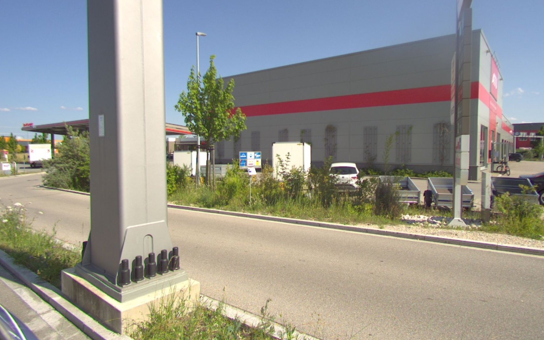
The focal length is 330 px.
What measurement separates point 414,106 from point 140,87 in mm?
22190

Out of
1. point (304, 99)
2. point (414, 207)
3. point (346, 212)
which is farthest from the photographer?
point (304, 99)

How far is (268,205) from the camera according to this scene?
32.7 feet

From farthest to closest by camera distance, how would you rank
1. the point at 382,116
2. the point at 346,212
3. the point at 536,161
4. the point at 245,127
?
the point at 536,161 > the point at 382,116 > the point at 245,127 > the point at 346,212

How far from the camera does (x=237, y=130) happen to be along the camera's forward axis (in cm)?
1397

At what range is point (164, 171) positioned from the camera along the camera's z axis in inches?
136

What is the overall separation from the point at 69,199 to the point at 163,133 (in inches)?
540

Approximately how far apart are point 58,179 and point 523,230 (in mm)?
21239

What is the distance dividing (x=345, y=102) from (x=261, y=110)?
8.47 meters

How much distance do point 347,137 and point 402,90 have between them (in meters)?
5.15

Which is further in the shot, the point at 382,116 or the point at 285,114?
the point at 285,114

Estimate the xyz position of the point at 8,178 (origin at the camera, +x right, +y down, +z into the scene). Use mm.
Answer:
(-25025, 764, 32336)

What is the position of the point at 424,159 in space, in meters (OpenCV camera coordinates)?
(10.20, -0.65, 21.97)

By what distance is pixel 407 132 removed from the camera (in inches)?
887

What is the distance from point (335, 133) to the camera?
2606cm

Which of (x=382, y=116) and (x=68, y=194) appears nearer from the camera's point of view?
(x=68, y=194)

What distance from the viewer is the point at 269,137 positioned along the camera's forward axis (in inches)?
1194

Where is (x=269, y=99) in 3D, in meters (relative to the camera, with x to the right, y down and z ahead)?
(-0.22, -6.19, 30.15)

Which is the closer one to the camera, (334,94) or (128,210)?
(128,210)

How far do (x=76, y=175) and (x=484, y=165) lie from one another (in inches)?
1094

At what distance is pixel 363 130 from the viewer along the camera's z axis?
24.6 metres

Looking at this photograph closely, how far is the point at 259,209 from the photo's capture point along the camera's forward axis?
9.44 m

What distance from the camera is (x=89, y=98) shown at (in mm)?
3437
